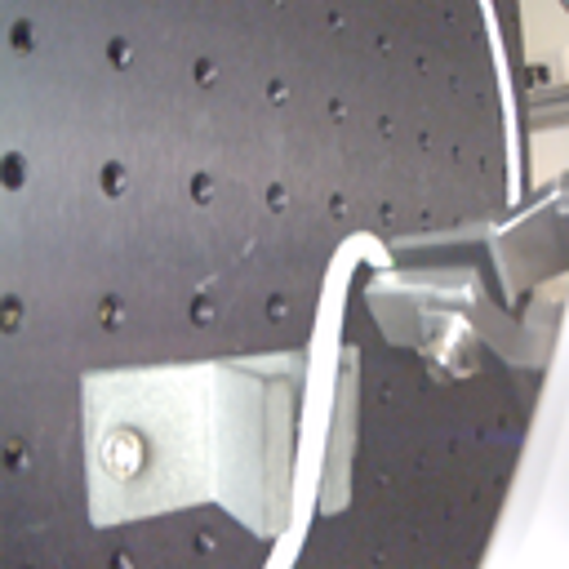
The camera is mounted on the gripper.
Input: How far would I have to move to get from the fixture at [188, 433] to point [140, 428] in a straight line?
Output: 13 mm.
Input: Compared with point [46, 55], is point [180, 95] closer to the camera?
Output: No.
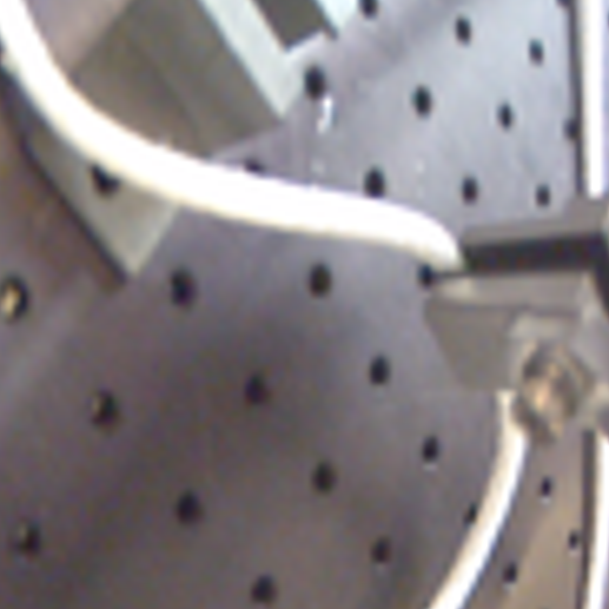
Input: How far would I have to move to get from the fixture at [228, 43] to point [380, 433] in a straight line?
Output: 85 mm.
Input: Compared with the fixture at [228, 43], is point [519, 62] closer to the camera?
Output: No.
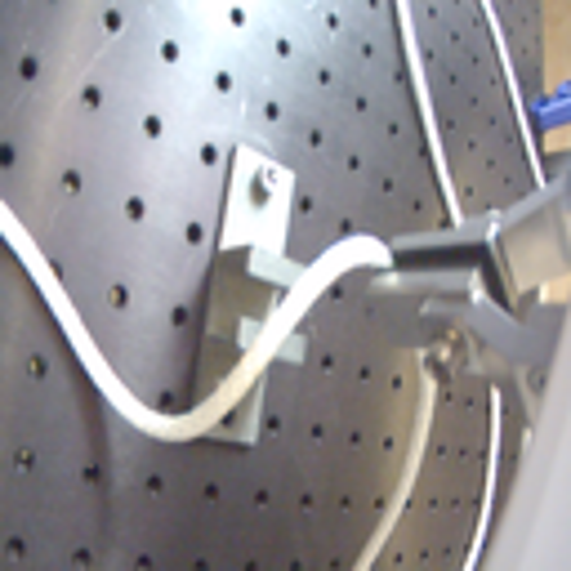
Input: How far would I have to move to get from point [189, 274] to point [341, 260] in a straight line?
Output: 70 mm.
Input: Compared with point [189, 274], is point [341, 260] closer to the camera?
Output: Yes.
